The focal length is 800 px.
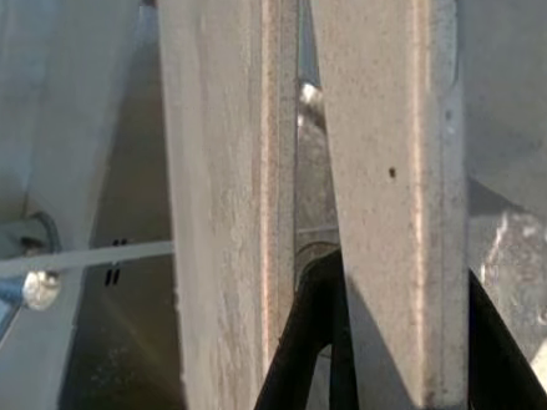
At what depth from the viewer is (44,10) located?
2.505 ft

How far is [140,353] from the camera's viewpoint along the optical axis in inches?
33.69

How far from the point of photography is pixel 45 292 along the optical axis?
0.71m

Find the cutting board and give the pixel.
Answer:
[218,157]

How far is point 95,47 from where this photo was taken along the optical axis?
2.404 feet

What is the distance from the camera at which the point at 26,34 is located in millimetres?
768

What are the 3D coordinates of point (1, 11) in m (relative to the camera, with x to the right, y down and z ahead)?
(-0.243, -0.171, 0.752)

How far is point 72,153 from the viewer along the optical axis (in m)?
0.78

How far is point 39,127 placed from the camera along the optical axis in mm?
804

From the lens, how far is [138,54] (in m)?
0.71
